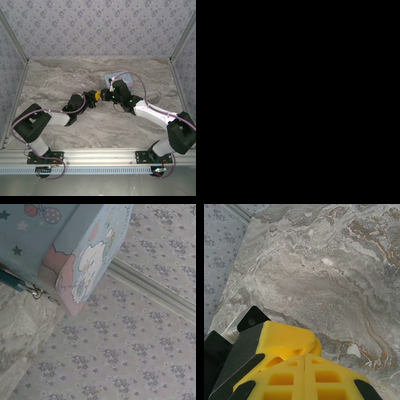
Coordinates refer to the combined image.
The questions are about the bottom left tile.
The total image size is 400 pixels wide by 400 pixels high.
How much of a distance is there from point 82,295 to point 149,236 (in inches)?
16.37

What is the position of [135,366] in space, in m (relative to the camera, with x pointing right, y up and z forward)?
(0.105, -0.182, 0.725)

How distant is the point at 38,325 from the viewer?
50.1cm

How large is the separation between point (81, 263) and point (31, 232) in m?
0.048

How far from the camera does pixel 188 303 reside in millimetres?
791

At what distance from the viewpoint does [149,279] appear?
80.0 cm

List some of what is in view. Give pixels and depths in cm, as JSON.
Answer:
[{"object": "padlock", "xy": [8, 278], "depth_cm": 25.6}, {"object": "tin", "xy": [58, 219], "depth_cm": 18.3}]

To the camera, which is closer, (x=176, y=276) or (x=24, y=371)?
(x=24, y=371)

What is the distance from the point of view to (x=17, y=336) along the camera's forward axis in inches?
16.84

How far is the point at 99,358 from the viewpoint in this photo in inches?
28.44

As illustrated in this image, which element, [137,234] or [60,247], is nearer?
[60,247]

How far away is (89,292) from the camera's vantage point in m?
0.334

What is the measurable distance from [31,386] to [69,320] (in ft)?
0.662

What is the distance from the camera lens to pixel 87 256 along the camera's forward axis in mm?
219

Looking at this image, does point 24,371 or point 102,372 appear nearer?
point 24,371

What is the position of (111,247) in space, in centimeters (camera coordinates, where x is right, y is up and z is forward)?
(1.6, 6.0, 29.7)

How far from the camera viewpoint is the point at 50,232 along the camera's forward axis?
18.2 centimetres

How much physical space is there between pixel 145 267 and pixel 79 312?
0.763 feet
